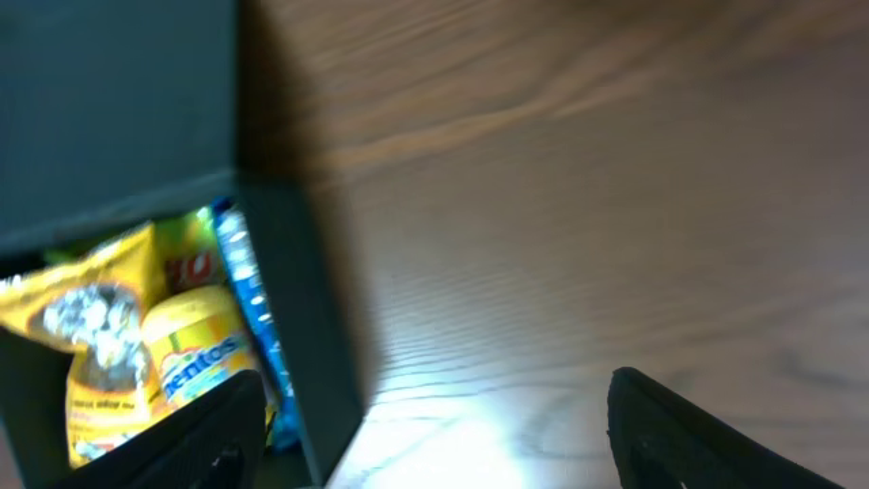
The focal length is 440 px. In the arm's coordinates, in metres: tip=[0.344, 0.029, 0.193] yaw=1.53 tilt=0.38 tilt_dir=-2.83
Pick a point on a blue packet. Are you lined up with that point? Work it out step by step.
Blue packet: at (236, 265)
Spot straight below the gripper: (473, 272)
Offset right in the image: about -0.146 m
Offset up in the image: about 0.007 m
Image right, in the arm's axes = (cos(yaw), sin(yaw)) = (cos(1.53), sin(1.53)) = (0.041, 0.999)
Image up, in the arm's axes = (-sin(yaw), cos(yaw)) = (-0.999, 0.041)
Move = offset right * image right + offset up * image up = -0.146 * (0.041, 0.999) + 0.007 * (-0.999, 0.041) = (-0.013, -0.146) m
New position = tip + move = (0.344, 0.029) + (-0.013, -0.146) = (0.331, -0.117) m
Distance to move = sqrt((-0.013)^2 + (-0.146)^2) = 0.147 m
Lined up (within 0.02 m)? 0.147 >= 0.02, so no
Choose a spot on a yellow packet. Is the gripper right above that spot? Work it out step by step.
Yellow packet: at (74, 306)
Spot straight below the gripper: (473, 272)
Offset right in the image: about -0.246 m
Offset up in the image: about -0.019 m
Image right, in the arm's axes = (cos(yaw), sin(yaw)) = (cos(1.53), sin(1.53)) = (0.041, 0.999)
Image up, in the arm's axes = (-sin(yaw), cos(yaw)) = (-0.999, 0.041)
Move = offset right * image right + offset up * image up = -0.246 * (0.041, 0.999) + (-0.019) * (-0.999, 0.041) = (0.009, -0.247) m
New position = tip + move = (0.344, 0.029) + (0.009, -0.247) = (0.353, -0.218) m
Distance to move = sqrt(0.009^2 + (-0.247)^2) = 0.247 m
Lined up (within 0.02 m)? 0.247 >= 0.02, so no
